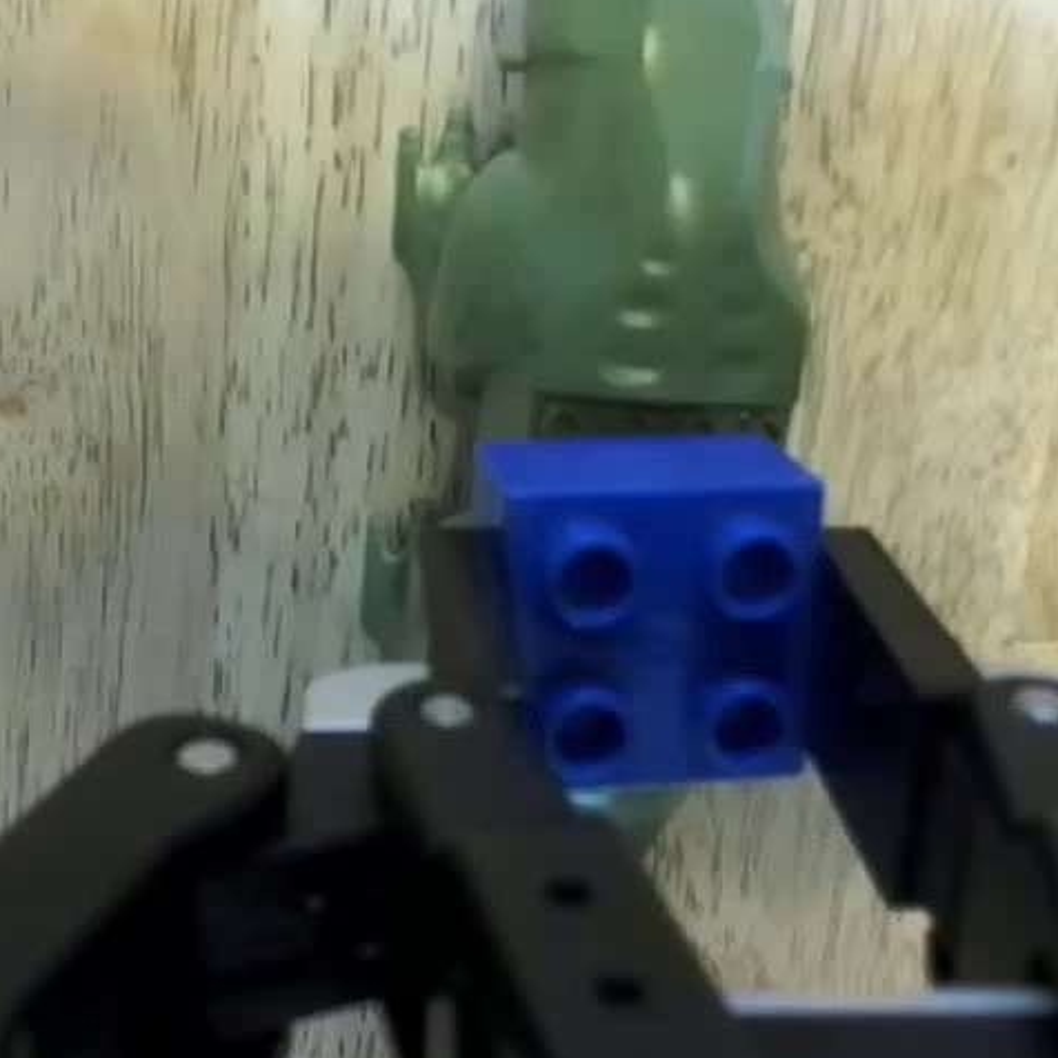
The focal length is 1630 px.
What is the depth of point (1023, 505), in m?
0.259
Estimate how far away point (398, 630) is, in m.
0.235
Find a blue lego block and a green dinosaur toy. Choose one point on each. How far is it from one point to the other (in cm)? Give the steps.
Blue lego block: pixel (650, 603), depth ≈ 16.1 cm
Green dinosaur toy: pixel (650, 158), depth ≈ 18.2 cm
Offset across the image ≈ 4.8 cm
Depth offset = 18.2 - 16.1 = 2.1 cm
Total distance = sqrt(offset across the image^2 + depth offset^2) = sqrt(4.8^2 + 2.1^2) = 5.2 cm
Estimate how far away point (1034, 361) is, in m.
0.252
